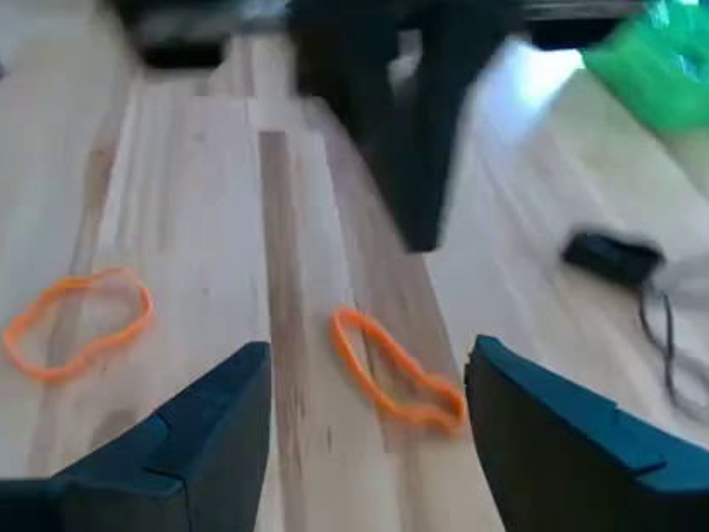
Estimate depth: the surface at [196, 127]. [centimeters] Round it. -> 36 centimeters
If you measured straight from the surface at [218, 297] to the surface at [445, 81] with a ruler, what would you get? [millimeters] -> 156 millimeters
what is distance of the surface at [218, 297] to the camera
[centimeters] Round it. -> 27 centimeters
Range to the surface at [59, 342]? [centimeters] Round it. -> 24 centimeters
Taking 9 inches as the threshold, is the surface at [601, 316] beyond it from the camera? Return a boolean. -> true
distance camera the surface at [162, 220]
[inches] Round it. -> 12 inches
